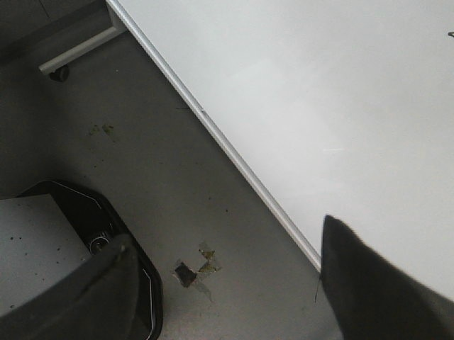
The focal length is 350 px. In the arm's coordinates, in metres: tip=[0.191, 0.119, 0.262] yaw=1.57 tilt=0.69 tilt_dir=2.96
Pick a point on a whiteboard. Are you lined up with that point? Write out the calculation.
Whiteboard: at (319, 85)
Where the gripper would land if lowered vertically: (185, 276)
Offset right in the image ≈ 0.120 m
Offset up in the image ≈ 0.178 m
Image right, in the arm's axes = (cos(yaw), sin(yaw)) = (cos(1.57), sin(1.57)) = (0.001, 1.000)
Image up, in the arm's axes = (-sin(yaw), cos(yaw)) = (-1.000, 0.001)
Move = offset right · image right + offset up · image up = 0.120 · (0.001, 1.000) + 0.178 · (-1.000, 0.001) = (-0.178, 0.120) m
Target = tip + move = (0.191, 0.119) + (-0.178, 0.120) = (0.013, 0.239) m
Length of the move = √((-0.178)² + 0.120²) = 0.215 m
Lined up (within 0.02 m)? 0.215 ≥ 0.02, so no
